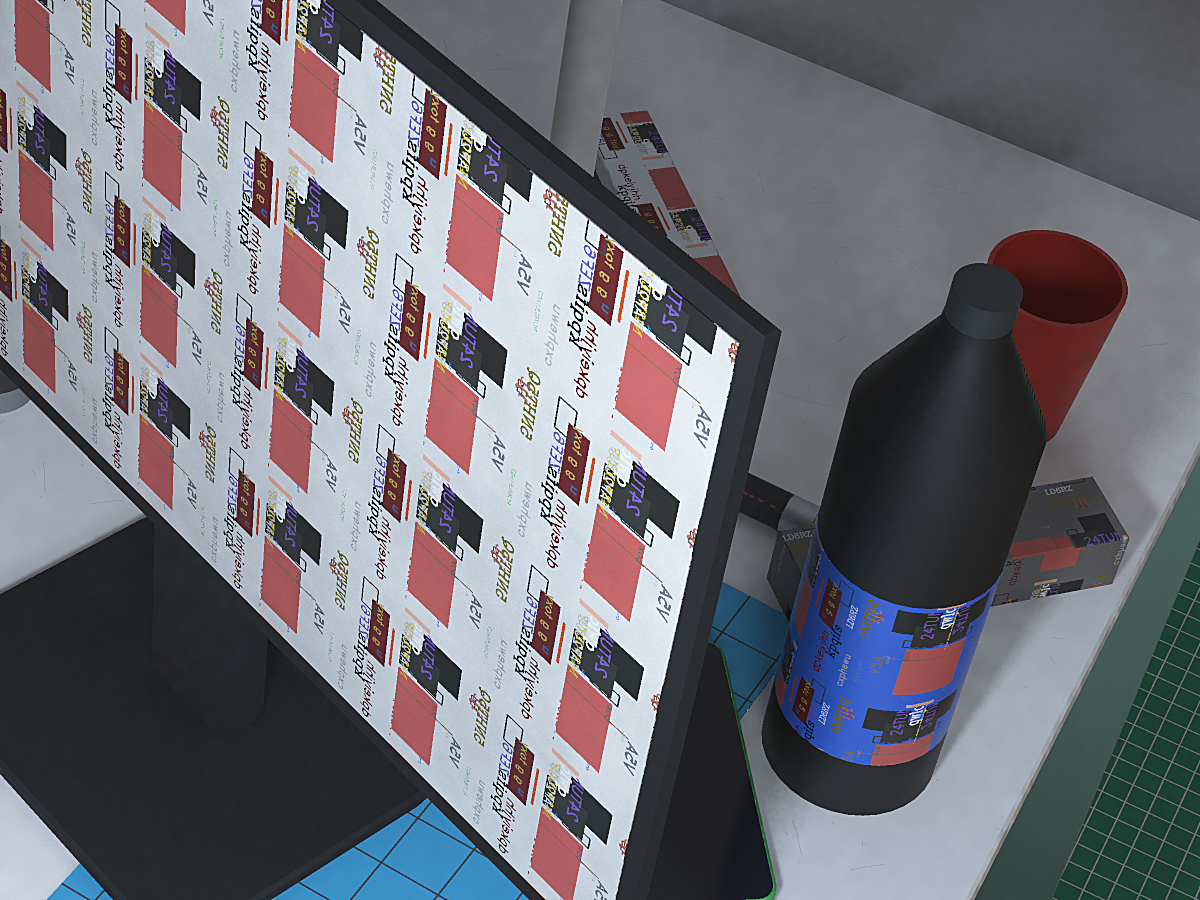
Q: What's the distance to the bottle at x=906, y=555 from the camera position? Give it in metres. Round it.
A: Around 1.3 m.
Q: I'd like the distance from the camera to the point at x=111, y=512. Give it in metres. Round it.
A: The depth is 1.5 m.
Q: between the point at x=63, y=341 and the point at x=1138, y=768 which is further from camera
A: That would be the point at x=1138, y=768.
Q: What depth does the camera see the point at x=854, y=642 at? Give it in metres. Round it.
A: I'd estimate 1.3 m.
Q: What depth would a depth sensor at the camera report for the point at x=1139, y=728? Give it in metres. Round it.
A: About 2.4 m.
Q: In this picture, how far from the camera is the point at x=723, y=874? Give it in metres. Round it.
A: I'd estimate 1.3 m.
